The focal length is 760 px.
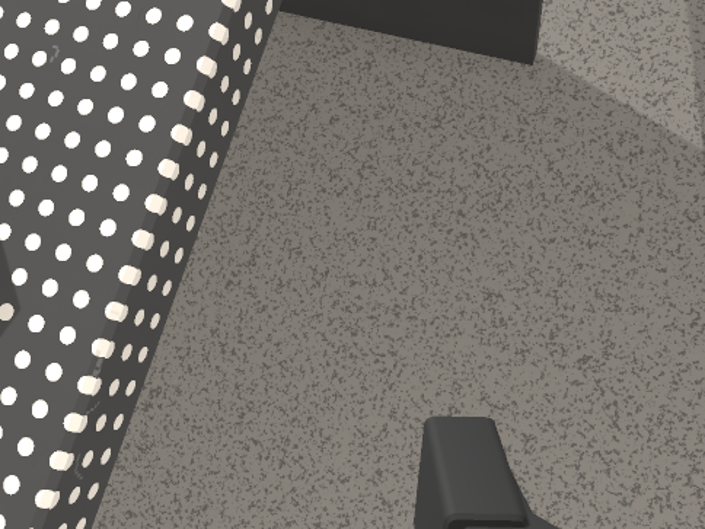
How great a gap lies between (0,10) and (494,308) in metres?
0.840

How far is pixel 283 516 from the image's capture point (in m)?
0.987

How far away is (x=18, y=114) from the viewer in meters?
0.195

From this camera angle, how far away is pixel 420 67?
105.8cm

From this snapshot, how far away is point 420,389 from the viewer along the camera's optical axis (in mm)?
984

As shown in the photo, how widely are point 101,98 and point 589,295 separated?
2.817 ft

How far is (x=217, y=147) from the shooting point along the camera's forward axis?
0.676 ft

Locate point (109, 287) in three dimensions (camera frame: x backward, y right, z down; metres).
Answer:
(-0.182, -0.059, 0.006)

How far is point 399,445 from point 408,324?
0.153m

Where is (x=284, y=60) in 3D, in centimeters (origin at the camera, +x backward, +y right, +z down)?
(-109.8, -9.8, -29.7)

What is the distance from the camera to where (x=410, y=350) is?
0.995 m

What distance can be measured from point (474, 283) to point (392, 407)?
0.191m

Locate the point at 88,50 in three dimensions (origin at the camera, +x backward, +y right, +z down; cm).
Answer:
(-19.4, -6.9, -5.6)

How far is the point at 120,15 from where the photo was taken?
194 millimetres

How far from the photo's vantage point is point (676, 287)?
0.951m

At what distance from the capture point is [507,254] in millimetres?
994
